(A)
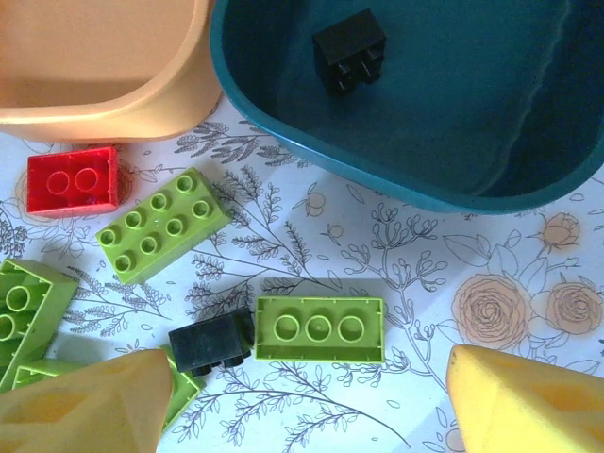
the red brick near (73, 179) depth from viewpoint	8 inches
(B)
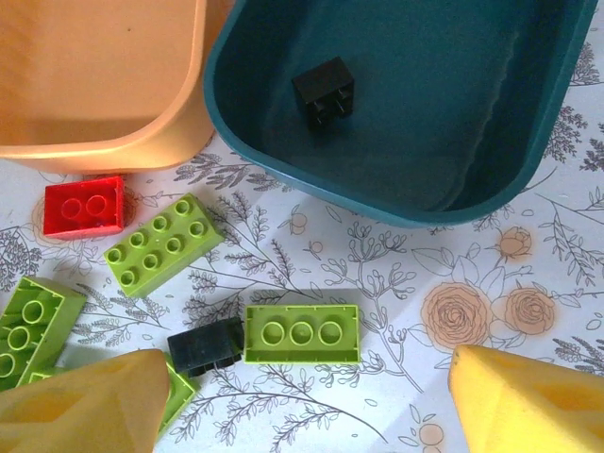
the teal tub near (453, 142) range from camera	9 inches
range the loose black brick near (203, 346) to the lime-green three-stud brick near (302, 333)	2 inches
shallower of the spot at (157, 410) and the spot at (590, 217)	the spot at (157, 410)
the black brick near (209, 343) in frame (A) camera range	7 inches
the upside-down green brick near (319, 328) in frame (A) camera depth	7 inches
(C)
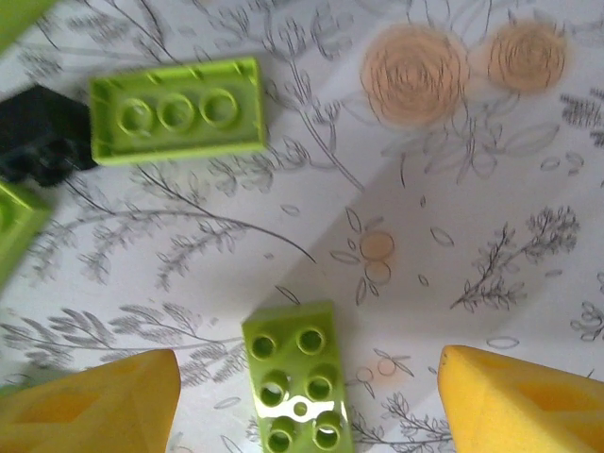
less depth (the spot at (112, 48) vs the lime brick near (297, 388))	the lime brick near (297, 388)
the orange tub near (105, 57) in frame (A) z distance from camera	9 inches
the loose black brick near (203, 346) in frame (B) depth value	7 inches
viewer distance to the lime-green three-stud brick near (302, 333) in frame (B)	8 inches
